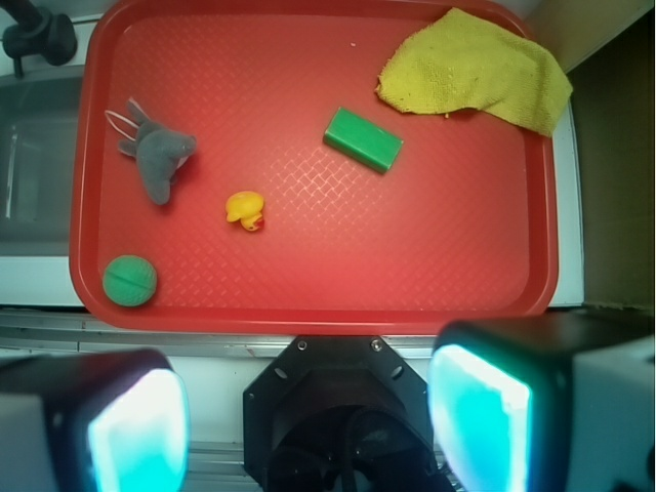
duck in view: Yes.
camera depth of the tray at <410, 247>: 28.6 cm.
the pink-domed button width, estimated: Not in this picture.
